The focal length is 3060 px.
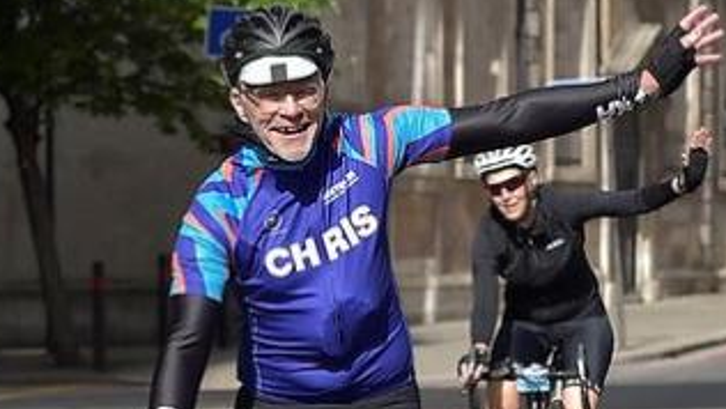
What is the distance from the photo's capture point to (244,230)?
21.5 ft

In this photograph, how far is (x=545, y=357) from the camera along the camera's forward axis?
11868 mm

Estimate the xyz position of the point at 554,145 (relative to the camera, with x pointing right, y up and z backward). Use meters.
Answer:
(2.93, 0.90, -46.81)

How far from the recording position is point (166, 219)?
35057 millimetres

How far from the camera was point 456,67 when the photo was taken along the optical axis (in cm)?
4305

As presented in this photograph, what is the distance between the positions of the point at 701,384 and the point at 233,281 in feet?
70.3

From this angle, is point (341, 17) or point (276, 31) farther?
point (341, 17)

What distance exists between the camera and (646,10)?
52836 mm

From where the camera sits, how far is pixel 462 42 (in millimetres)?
43336

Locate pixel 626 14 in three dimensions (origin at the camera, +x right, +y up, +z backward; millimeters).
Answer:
(4425, 3190, -51536)

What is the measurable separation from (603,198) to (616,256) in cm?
2298

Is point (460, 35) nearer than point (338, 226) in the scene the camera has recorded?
No

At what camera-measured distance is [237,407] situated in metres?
6.68

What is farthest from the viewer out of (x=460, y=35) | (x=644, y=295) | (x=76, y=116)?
(x=644, y=295)

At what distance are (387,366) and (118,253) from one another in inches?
1114

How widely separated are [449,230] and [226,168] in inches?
1378

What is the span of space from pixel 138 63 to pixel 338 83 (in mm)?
8880

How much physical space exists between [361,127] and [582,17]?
4268 cm

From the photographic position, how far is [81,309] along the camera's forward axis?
113 ft

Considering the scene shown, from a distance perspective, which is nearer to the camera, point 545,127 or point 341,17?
point 545,127

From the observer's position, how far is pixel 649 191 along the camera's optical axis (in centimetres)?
1081

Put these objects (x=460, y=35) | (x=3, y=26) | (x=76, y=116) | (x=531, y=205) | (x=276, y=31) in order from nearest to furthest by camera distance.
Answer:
(x=276, y=31)
(x=531, y=205)
(x=3, y=26)
(x=76, y=116)
(x=460, y=35)

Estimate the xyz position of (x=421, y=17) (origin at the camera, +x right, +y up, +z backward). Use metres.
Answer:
(0.79, 2.53, -41.52)
